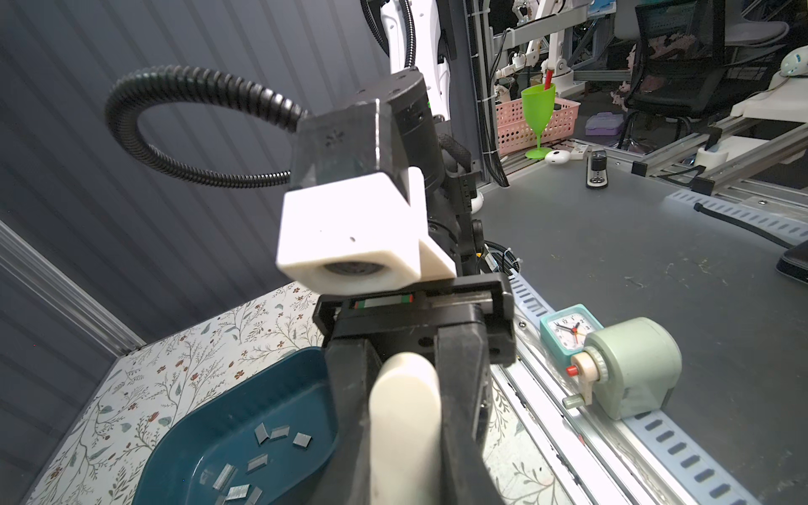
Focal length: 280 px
Which would a tape measure from the camera show a bigger reading for, the staples located at column 263, row 437 or the cream stapler located at column 404, row 415? The staples
In a mirrored copy of this image, which would be further right, the staples located at column 263, row 437 or the green sharpener located at column 629, row 367? The staples
To start with the rightmost of the two items in the image, which should the arm pick up, the green sharpener located at column 629, row 367 or the staples located at column 263, row 437? The green sharpener
